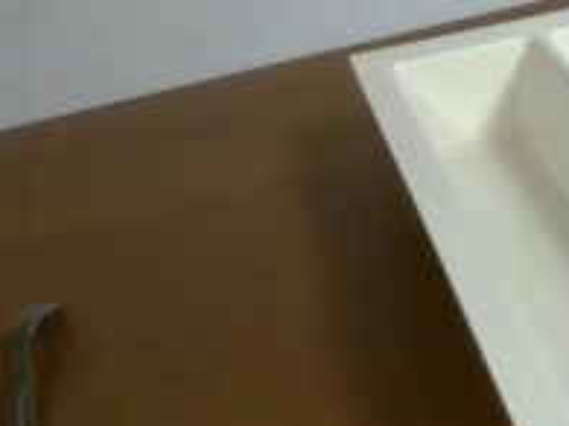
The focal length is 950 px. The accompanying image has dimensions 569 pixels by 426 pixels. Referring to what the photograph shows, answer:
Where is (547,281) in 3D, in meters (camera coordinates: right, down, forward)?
(0.107, 0.028, 0.387)

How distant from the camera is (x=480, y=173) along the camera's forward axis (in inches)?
18.28

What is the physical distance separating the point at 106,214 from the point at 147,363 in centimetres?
12.7

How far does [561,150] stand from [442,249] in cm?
13.3

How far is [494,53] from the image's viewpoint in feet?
1.543

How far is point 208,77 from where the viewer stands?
615 millimetres

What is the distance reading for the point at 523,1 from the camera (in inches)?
24.68

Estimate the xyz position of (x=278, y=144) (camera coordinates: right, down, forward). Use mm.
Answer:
(-3, -38, 526)

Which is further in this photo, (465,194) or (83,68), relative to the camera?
(83,68)

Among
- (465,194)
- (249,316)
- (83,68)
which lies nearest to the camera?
(249,316)

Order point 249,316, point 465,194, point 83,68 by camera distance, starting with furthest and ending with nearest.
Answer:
point 83,68, point 465,194, point 249,316

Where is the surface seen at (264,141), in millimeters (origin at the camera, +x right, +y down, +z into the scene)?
(-12, -40, 532)

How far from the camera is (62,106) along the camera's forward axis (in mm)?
609

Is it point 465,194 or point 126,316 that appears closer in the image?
point 126,316

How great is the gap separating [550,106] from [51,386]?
0.849ft

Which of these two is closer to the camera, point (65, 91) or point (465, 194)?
point (465, 194)

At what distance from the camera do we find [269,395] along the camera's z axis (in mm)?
360

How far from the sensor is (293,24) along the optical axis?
609mm

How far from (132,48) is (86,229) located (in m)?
0.157

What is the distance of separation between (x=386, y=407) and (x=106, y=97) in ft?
1.114

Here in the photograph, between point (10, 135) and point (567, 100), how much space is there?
35.0 centimetres

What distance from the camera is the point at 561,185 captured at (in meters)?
0.435

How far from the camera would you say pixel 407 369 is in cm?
35.8
